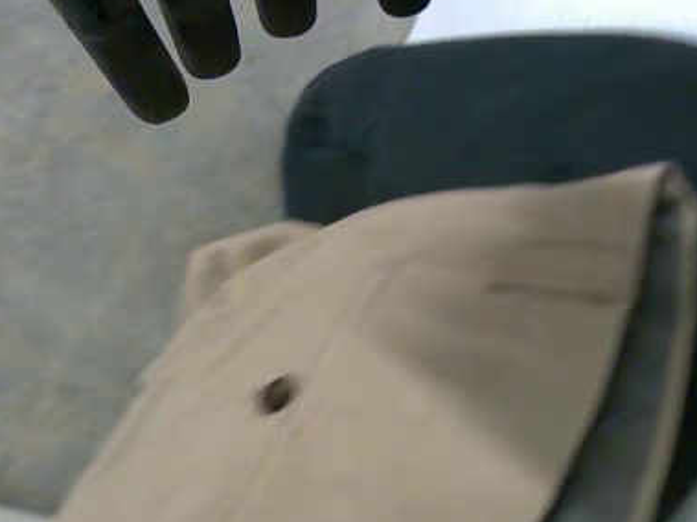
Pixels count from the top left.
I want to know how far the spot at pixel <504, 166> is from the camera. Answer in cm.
28.3 centimetres, roughly.
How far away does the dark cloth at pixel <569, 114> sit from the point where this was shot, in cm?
Around 27.1 centimetres.
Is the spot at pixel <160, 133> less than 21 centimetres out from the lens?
no
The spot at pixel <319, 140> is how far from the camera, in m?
I'd say 0.450 metres.
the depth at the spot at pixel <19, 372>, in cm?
52.3 centimetres from the camera.
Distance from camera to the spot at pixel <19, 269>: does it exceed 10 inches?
yes
